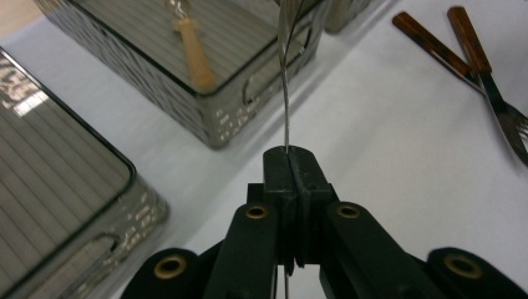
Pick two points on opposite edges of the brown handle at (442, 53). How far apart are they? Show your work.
Physical size ≈ 10.0 cm
Opposite edges: (396, 15), (469, 76)
Size in pixels = √((469 − 396)² + (76 − 15)²) = 95 px
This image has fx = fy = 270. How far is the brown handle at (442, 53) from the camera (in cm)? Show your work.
Depth = focal length × physical size / size in pixels = 270 × 10.0 / 95 = 28.4 cm
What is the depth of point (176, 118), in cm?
23.1
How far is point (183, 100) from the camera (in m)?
0.18
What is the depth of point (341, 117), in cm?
24.6
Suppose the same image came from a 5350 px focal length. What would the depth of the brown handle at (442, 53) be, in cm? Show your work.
Depth = focal length × physical size / size in pixels = 5350 × 10.0 / 95 = 563.2 cm
